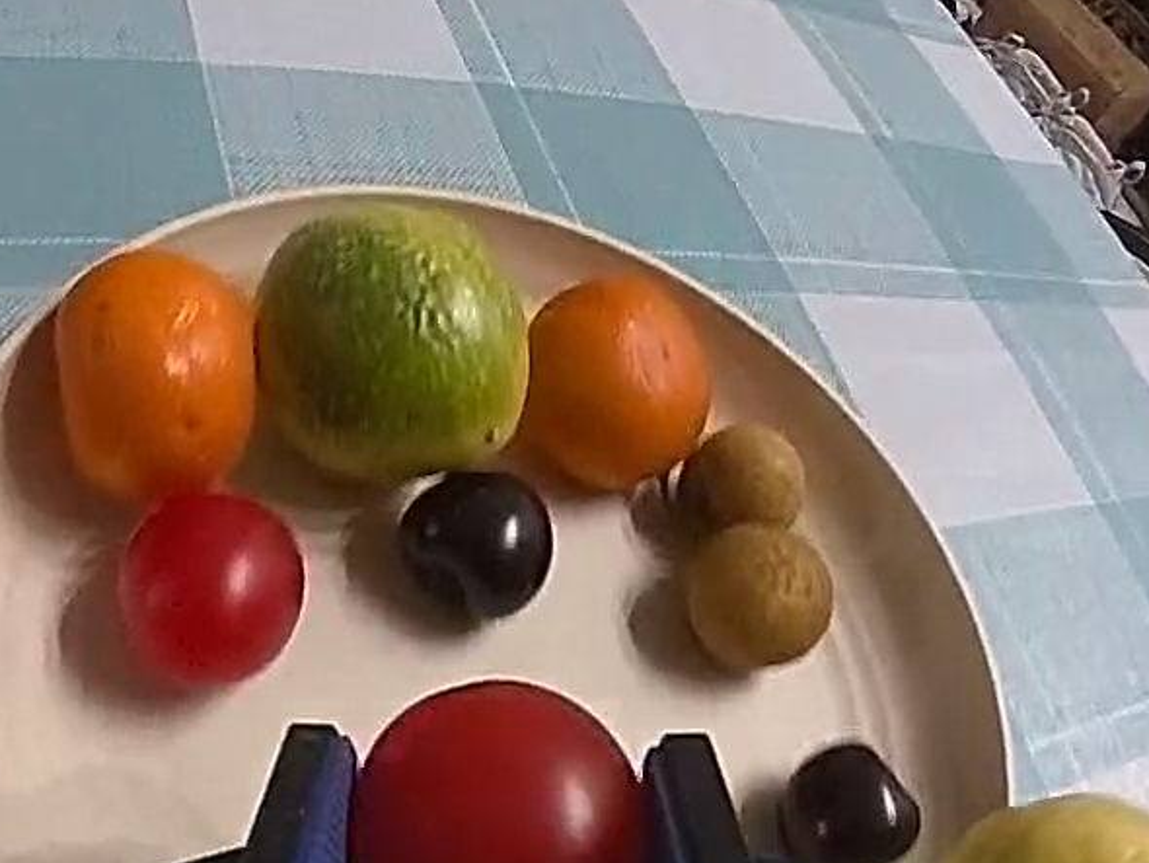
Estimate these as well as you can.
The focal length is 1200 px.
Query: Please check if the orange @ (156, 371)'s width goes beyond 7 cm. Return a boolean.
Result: false
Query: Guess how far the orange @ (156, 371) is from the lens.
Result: 19.5 cm
